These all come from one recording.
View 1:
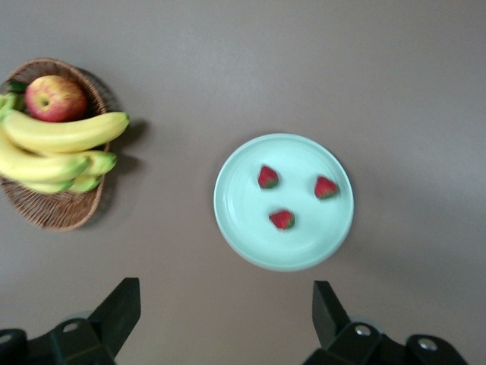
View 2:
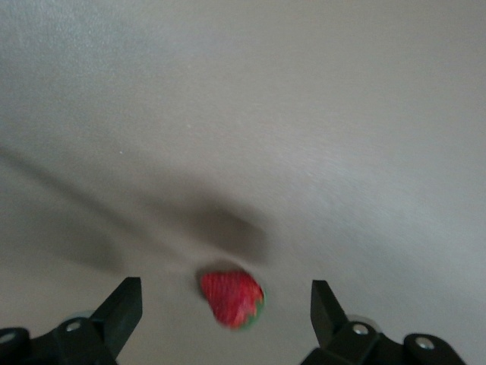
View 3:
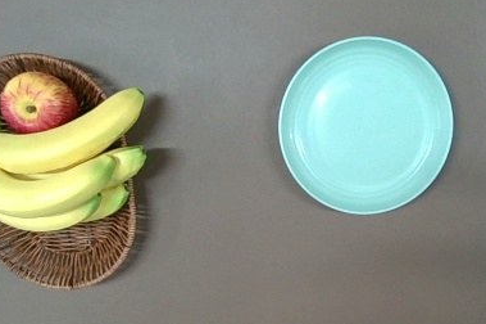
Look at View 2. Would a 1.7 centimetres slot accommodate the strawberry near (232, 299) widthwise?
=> no
